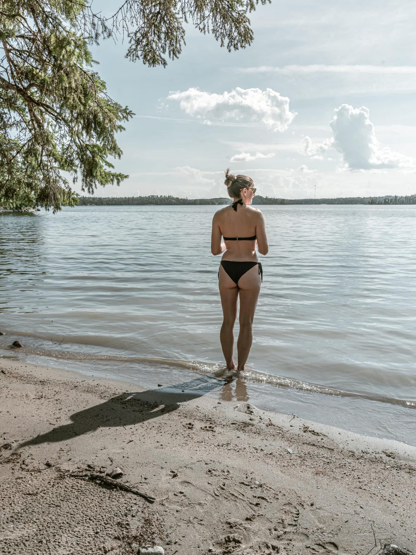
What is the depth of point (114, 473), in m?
2.598
